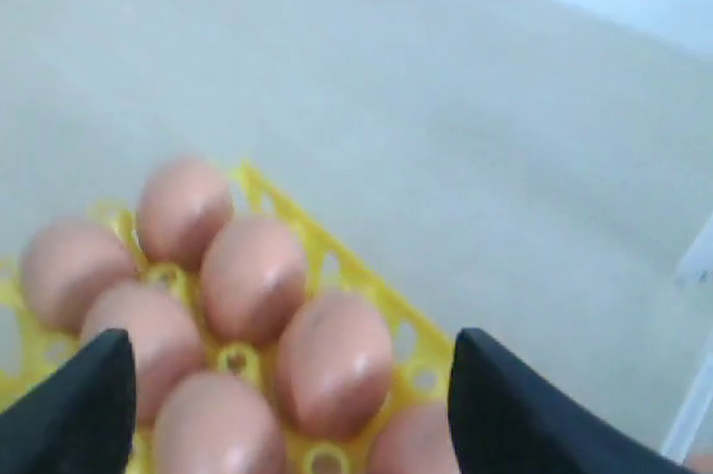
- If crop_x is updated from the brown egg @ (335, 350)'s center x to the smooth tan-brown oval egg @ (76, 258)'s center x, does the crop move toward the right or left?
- Left
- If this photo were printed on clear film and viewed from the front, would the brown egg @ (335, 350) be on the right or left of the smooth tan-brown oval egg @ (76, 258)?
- Right
